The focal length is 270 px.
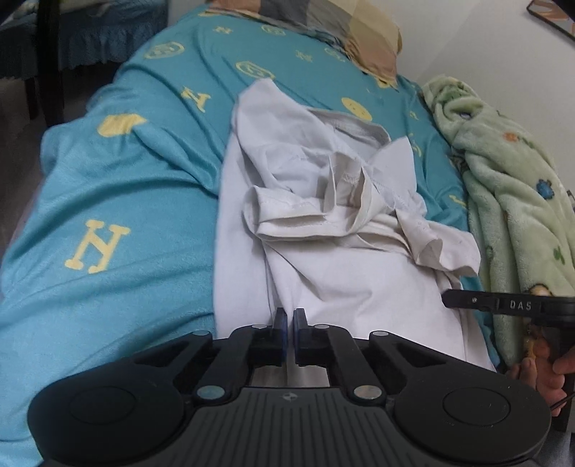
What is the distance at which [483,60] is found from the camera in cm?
74.4

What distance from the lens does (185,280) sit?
0.581 ft

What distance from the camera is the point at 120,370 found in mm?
62

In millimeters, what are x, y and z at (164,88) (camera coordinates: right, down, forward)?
(-162, -210, 274)

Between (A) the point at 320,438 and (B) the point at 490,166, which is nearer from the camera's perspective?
(A) the point at 320,438

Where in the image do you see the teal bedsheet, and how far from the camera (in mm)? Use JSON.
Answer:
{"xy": [119, 200], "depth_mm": 187}

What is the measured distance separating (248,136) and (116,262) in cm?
16.1

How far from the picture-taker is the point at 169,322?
155 mm

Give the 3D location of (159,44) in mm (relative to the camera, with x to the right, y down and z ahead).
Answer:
(-249, -394, 353)

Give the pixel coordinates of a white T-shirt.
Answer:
[323, 200]

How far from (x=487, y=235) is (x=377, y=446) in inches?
19.75

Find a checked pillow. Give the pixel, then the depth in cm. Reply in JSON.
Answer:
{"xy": [341, 32], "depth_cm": 70.2}

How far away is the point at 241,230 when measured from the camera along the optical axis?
193 millimetres

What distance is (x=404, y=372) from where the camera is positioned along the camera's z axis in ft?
0.22

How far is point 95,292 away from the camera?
0.15m

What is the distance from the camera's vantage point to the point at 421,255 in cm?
20.3

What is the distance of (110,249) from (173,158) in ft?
0.32

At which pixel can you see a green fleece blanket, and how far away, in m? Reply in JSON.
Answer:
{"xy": [510, 194], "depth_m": 0.386}

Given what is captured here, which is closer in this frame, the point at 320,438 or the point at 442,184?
the point at 320,438

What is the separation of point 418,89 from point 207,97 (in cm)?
99.4

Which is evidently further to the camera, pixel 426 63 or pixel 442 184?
pixel 426 63
